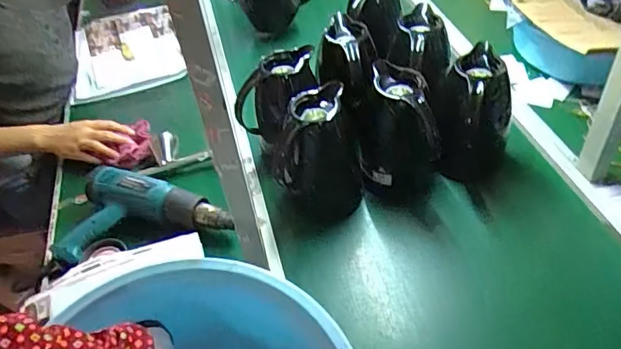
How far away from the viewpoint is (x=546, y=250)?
2.916ft

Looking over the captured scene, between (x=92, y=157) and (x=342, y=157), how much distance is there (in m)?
0.483

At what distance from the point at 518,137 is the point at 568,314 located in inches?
12.19

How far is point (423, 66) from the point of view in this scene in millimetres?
955

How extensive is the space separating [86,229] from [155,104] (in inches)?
13.75

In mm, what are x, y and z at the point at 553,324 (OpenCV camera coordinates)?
(414, 255, 891)

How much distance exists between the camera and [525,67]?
1.115 metres

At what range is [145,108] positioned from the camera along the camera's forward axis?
3.734 feet

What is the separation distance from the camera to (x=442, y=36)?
0.989 meters

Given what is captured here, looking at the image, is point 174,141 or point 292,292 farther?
point 174,141

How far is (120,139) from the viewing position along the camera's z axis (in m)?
1.006

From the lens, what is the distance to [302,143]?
0.917 meters

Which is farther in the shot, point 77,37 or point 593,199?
point 77,37

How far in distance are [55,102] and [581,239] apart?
108.1 cm

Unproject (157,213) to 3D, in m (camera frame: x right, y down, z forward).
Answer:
(-0.254, 0.064, 0.867)

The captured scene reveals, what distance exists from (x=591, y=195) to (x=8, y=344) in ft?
2.834

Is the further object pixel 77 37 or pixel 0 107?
pixel 77 37

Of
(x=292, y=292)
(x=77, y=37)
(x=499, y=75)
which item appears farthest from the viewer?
(x=77, y=37)

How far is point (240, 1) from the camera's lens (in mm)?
1246

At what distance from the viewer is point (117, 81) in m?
1.350

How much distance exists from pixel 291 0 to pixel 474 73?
64.4 cm

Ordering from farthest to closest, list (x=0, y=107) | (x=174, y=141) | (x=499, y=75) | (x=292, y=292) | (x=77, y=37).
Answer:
(x=77, y=37), (x=0, y=107), (x=174, y=141), (x=499, y=75), (x=292, y=292)

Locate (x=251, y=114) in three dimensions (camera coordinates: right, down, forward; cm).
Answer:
(-10.1, -10.2, 89.5)
